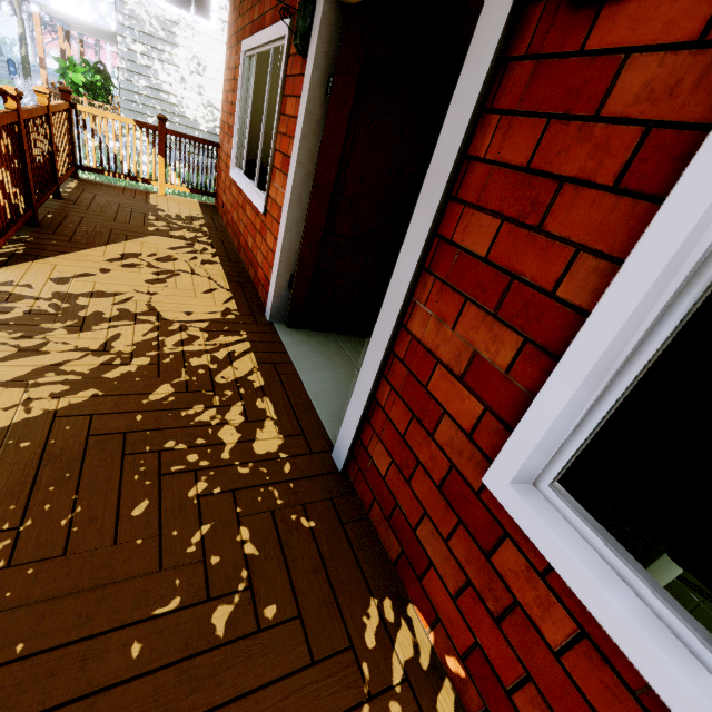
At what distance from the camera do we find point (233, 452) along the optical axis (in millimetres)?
1774

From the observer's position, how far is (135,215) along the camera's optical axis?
4445 millimetres

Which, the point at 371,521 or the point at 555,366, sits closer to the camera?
the point at 555,366

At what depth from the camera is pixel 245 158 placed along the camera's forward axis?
13.5 ft

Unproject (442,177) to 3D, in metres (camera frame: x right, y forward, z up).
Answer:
(0.29, 1.19, 0.60)

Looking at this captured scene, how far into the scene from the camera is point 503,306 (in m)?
1.03

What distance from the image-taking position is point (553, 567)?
0.90 meters

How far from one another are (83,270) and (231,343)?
1477 mm

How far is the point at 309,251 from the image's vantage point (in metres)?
2.75

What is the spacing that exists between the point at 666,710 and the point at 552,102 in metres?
1.35

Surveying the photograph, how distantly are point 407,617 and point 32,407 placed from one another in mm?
1901

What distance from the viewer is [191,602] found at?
1200mm

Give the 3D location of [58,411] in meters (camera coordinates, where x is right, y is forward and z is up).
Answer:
(-1.42, 1.70, -0.26)

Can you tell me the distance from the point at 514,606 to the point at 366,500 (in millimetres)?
802

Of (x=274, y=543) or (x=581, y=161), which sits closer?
(x=581, y=161)

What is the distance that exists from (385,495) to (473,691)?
0.67 m

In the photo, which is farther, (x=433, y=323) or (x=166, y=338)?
(x=166, y=338)

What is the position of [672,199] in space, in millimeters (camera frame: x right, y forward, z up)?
(594, 668, 293)

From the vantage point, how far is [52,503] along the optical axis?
1344mm

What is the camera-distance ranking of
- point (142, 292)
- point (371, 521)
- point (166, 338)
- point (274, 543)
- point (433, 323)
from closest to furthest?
1. point (433, 323)
2. point (274, 543)
3. point (371, 521)
4. point (166, 338)
5. point (142, 292)

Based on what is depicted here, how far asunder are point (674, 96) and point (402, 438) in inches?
47.7

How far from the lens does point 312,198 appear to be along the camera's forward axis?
8.36 ft

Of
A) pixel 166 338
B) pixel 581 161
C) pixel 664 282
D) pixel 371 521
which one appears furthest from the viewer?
pixel 166 338
